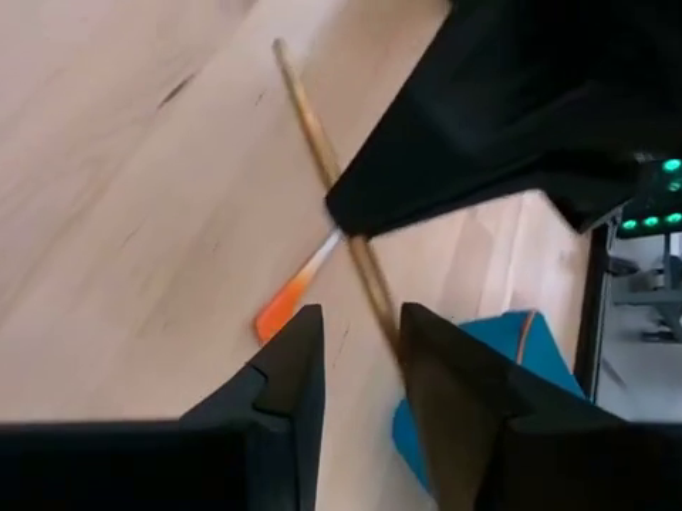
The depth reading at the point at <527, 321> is 12.3 inches.
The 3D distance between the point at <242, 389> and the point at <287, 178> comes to 8.8 inches.
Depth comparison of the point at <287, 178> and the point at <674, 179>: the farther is the point at <674, 179>.
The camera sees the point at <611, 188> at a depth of 5.2 inches.
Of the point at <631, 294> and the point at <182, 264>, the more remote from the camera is the point at <631, 294>.
